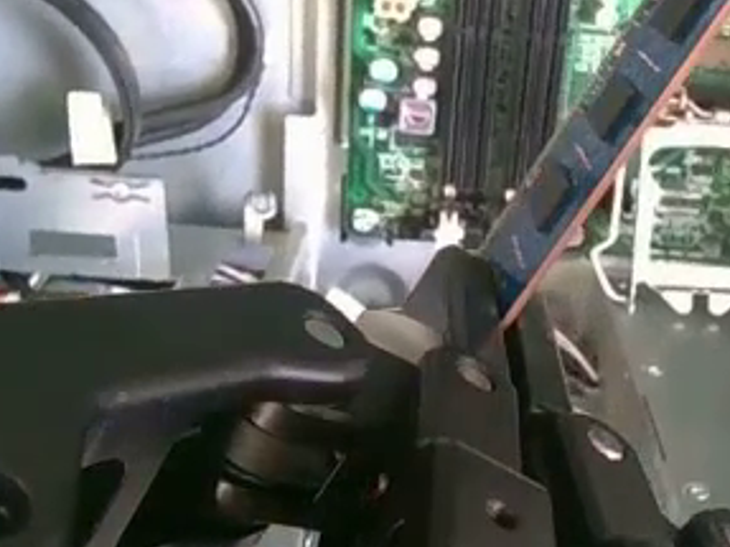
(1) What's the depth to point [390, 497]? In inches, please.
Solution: 3.9 inches
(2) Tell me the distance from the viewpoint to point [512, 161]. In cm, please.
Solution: 33.2 centimetres
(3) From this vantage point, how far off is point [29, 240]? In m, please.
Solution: 0.314 metres
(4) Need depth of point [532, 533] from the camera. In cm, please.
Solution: 8.9 centimetres
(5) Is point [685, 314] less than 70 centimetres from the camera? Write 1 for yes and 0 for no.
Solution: 1
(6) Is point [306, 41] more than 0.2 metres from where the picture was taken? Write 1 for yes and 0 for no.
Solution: 1
